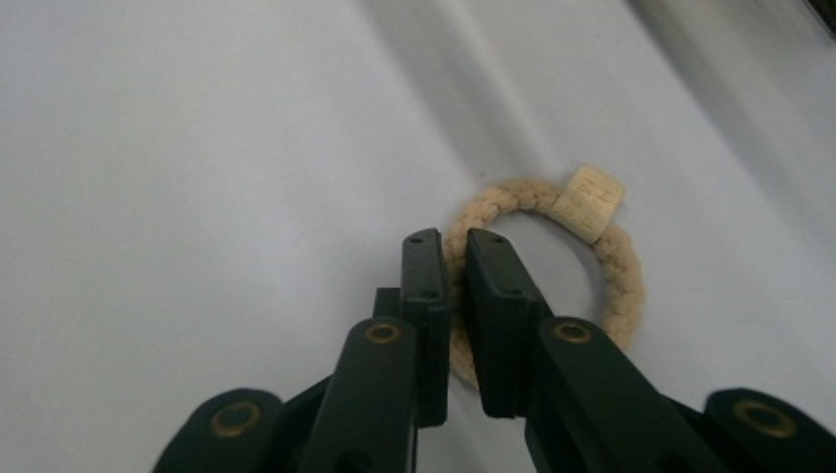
distance from camera to the small cream tag?
1. 0.365 meters
2. 0.199 meters
3. 0.108 meters
3
What width must the gripper clear to close on the small cream tag?
0.013 meters
